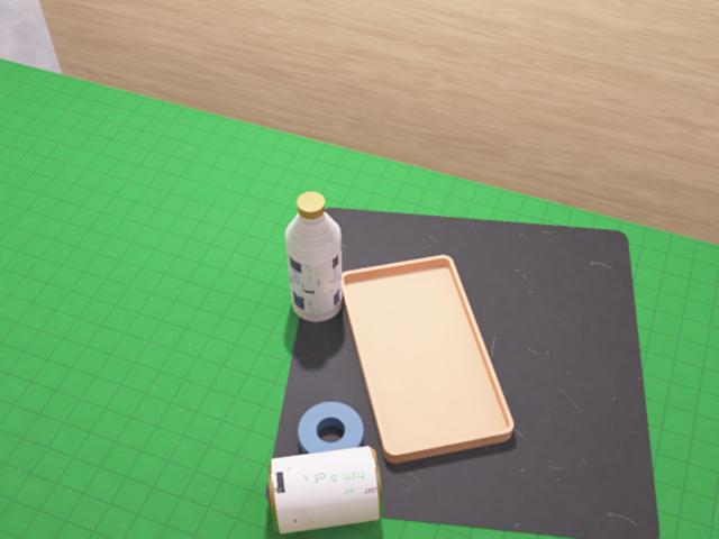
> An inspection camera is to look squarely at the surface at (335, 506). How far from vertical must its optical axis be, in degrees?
55°
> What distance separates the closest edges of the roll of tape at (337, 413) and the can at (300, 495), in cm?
0.9 centimetres
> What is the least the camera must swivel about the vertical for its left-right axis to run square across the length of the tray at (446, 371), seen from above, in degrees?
12°
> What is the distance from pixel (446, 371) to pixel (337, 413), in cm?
14.3 centimetres
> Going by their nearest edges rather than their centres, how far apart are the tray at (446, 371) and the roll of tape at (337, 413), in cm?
1.7 centimetres
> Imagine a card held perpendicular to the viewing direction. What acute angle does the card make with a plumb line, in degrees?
50°
